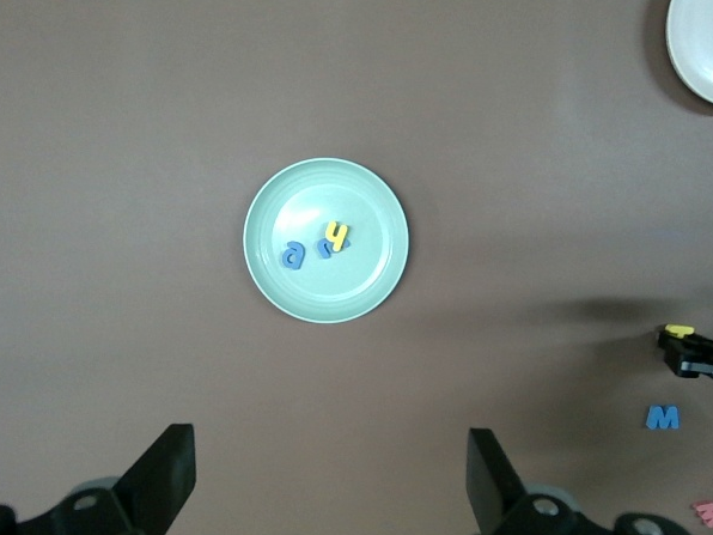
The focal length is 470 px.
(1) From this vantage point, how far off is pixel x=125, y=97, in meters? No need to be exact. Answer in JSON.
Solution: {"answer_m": 0.57}
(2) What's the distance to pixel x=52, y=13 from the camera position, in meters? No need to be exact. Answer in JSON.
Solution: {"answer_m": 0.56}
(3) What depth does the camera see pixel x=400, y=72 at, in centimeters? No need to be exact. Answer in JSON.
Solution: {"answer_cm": 56}
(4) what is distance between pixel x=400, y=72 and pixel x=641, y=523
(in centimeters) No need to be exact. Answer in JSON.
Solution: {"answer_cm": 55}
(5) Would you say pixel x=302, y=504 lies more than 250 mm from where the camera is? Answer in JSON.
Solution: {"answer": true}
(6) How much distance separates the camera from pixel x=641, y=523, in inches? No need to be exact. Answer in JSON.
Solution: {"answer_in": 4}
